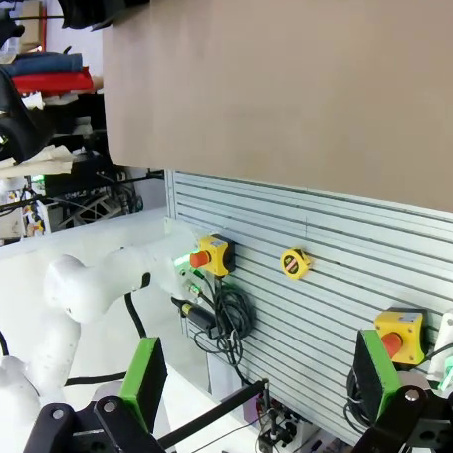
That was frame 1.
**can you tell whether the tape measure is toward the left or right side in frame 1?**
Right.

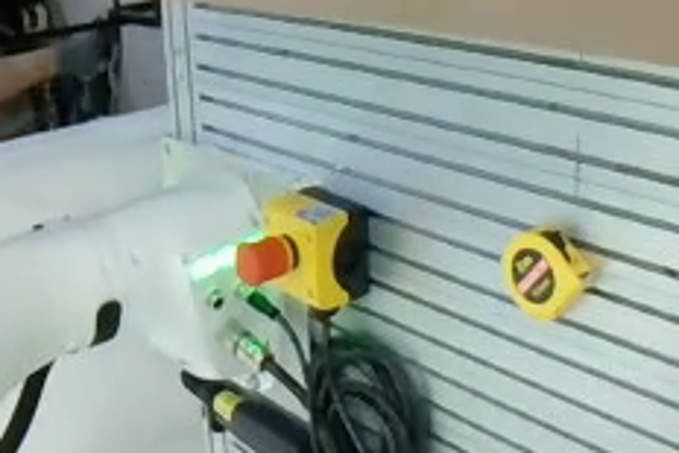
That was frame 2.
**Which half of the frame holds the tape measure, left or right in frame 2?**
Right.

